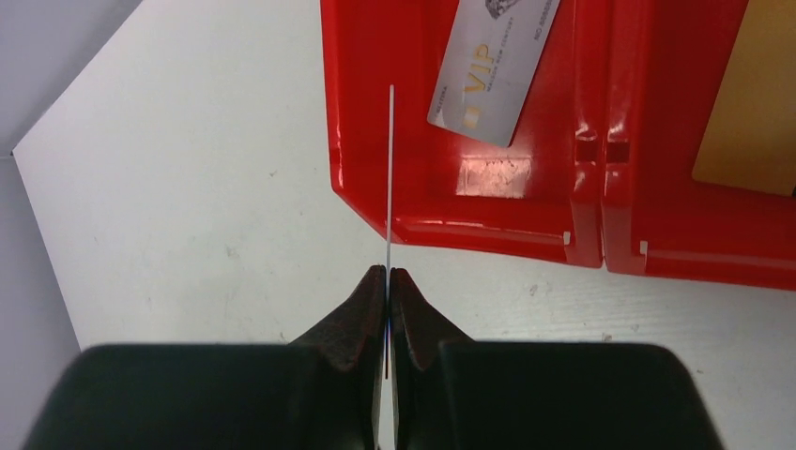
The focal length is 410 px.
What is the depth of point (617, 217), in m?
0.144
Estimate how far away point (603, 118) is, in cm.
13.3
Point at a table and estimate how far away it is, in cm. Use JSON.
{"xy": [188, 187], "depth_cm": 40.7}
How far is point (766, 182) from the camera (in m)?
0.170
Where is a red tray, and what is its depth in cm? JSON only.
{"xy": [488, 230], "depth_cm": 20.0}
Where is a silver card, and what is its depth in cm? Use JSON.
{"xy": [493, 70], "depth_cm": 22.0}
